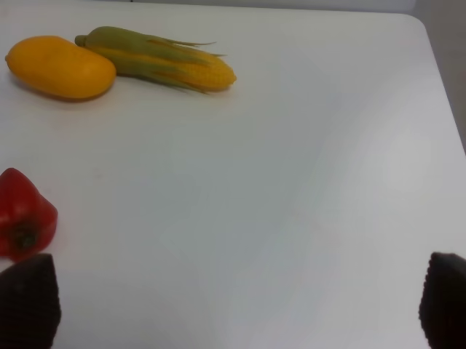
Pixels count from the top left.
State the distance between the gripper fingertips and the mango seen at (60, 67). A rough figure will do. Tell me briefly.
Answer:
Something like 41 cm.
